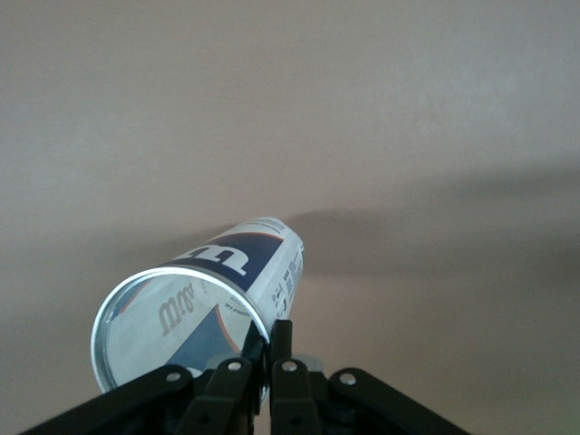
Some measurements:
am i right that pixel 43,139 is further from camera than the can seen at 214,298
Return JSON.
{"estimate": true}
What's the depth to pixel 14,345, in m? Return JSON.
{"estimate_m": 0.415}
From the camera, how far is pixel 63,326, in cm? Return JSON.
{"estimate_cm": 41.2}
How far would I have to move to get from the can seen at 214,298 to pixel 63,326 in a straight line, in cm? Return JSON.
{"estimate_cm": 29.8}
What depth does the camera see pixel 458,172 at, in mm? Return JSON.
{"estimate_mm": 390}
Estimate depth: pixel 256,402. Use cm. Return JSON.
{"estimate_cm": 13.0}
